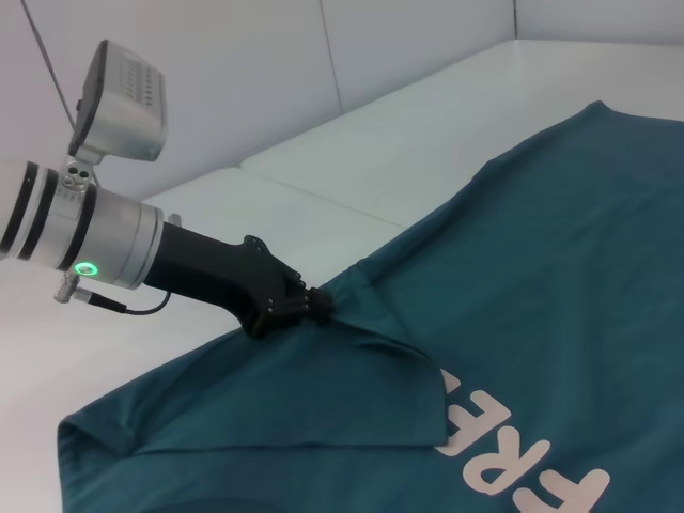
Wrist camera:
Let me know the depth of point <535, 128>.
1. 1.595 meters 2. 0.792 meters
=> 2. 0.792 meters
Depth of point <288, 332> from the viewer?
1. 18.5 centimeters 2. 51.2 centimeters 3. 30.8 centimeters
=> 2. 51.2 centimeters
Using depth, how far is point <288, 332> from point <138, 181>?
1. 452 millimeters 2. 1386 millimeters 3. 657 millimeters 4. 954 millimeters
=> 1. 452 millimeters
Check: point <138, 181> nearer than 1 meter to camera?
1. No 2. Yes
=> 2. Yes
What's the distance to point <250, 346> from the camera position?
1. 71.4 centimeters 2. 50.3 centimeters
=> 2. 50.3 centimeters
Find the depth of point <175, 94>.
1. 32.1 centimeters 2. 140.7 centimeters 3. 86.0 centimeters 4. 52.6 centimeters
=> 3. 86.0 centimeters
